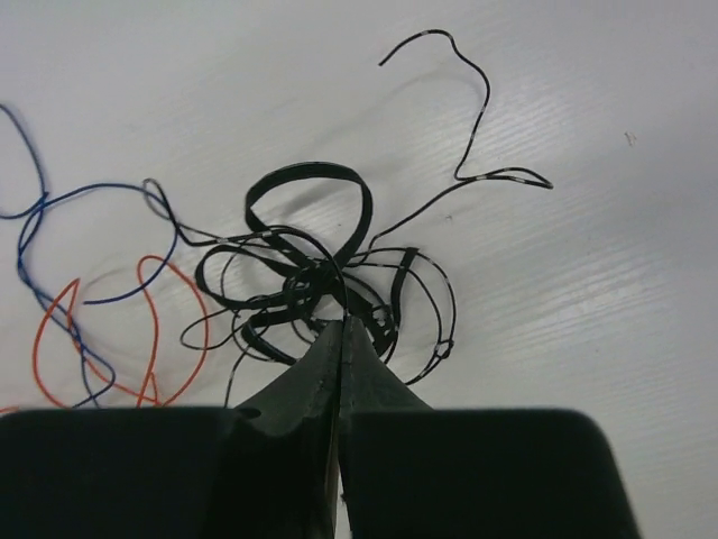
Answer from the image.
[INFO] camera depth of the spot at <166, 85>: 235 mm.
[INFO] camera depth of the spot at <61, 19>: 237 mm.
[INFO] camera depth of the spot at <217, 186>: 238 mm.
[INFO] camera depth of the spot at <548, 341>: 227 mm.
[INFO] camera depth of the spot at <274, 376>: 249 mm.
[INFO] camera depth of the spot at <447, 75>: 216 mm.
